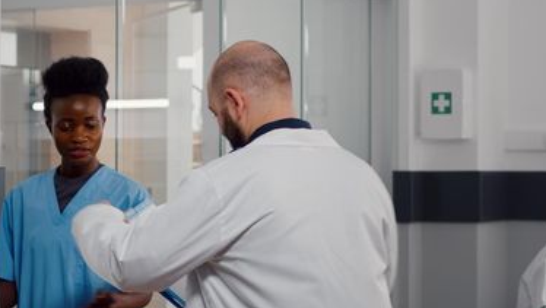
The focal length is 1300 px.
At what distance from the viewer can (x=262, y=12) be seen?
5.83 metres

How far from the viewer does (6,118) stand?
14.2ft

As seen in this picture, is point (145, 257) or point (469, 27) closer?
point (145, 257)

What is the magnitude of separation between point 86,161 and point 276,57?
0.91m

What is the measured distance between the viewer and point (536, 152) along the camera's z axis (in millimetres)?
7153

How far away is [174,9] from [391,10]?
1935 millimetres

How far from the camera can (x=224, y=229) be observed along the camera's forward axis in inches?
112

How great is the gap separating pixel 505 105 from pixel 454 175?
0.66m

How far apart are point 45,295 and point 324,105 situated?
299 cm

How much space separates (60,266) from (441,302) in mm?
3651

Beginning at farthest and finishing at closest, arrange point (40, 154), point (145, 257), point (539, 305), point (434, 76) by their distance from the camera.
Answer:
point (434, 76)
point (539, 305)
point (40, 154)
point (145, 257)

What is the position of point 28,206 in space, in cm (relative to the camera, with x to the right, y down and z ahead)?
(-68, 15, 365)

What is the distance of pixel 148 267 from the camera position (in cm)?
283

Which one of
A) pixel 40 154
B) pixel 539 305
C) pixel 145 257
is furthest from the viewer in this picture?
pixel 539 305

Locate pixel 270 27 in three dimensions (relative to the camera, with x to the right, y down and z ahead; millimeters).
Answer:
(-10, -573, 5903)

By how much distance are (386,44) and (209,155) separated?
1771 mm

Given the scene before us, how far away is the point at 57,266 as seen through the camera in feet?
11.7

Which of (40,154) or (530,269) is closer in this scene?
(40,154)

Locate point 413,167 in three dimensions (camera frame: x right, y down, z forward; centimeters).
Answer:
(74, 7, 687)

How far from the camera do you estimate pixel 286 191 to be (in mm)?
2868

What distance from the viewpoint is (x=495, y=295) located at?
23.2 ft

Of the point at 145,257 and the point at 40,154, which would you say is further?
the point at 40,154

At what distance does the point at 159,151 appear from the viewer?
508 cm
